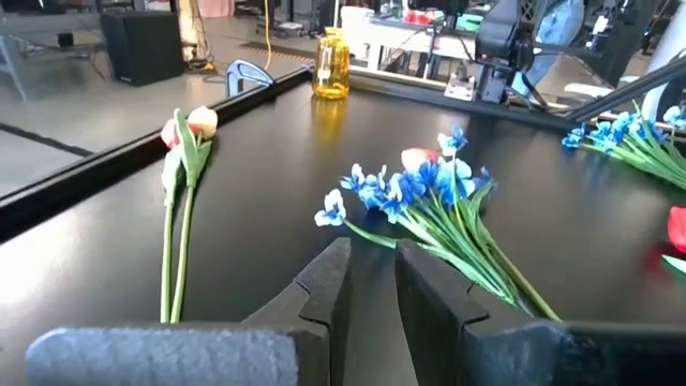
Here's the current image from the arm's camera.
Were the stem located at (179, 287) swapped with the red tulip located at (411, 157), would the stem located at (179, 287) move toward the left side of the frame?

No.

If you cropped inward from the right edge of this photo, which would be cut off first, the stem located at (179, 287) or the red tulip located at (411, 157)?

The red tulip.

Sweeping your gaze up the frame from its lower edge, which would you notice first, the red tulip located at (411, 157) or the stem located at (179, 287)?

The stem.

